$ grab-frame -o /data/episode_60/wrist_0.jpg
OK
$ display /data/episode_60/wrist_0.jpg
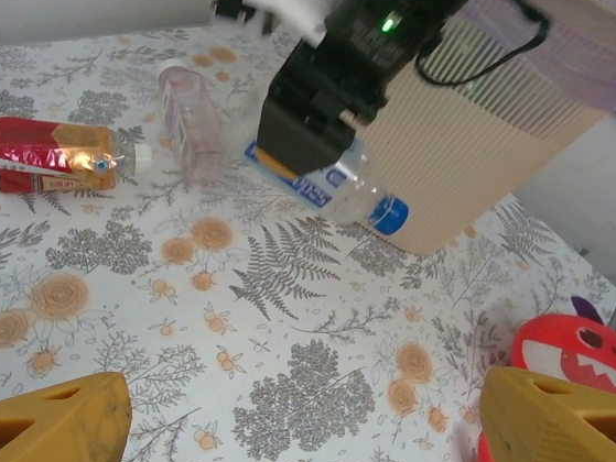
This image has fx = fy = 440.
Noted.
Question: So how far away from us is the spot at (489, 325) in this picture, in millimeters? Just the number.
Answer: 499

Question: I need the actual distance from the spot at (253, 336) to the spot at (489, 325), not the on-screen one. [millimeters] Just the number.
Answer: 282

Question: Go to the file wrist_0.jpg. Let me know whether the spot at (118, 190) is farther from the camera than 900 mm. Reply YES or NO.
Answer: NO

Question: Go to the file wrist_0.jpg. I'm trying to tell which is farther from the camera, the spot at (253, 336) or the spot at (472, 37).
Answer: spot at (253, 336)

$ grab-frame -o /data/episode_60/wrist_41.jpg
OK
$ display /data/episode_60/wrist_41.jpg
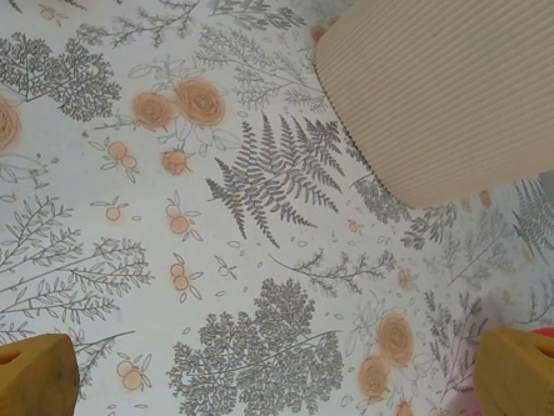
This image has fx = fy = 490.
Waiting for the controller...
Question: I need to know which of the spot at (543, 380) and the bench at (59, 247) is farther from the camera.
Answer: bench at (59, 247)

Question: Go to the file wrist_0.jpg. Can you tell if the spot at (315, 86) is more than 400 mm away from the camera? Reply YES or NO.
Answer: NO

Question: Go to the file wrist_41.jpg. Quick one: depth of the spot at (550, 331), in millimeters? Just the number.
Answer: 418

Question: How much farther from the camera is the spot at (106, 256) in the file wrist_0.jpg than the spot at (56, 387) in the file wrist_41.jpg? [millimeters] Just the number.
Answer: 290

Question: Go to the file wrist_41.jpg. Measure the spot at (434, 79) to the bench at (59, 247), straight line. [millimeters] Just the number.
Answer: 281

